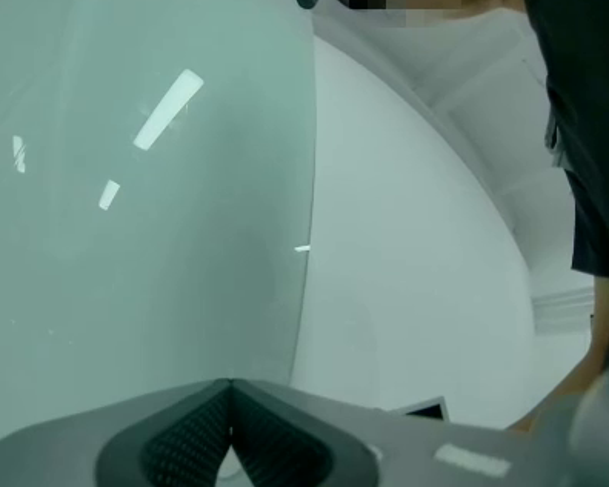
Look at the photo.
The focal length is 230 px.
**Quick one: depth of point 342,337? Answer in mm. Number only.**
428

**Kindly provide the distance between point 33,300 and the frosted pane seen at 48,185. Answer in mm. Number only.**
186

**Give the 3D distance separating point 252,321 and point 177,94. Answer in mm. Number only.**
475

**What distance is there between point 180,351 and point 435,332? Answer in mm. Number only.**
628

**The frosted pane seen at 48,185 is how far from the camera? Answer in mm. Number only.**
215

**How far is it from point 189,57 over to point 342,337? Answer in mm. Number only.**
720

